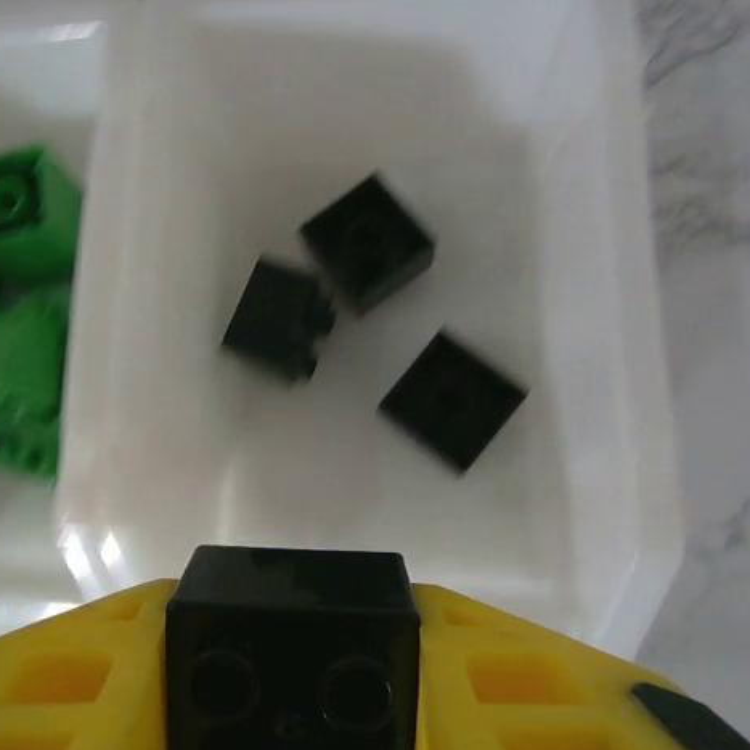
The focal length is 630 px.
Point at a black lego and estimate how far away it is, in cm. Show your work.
Position in the image: (294, 606)
Opposite edges: (166, 651), (418, 651)
Apparent size = 418 - 166 = 252 px
True size ~ 3.0 cm
Depth = focal length * true size / apparent size = 630 * 3.0 / 252 = 7.5 cm
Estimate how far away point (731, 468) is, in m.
0.191
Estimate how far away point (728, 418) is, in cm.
19.4
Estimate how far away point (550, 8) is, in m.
0.155
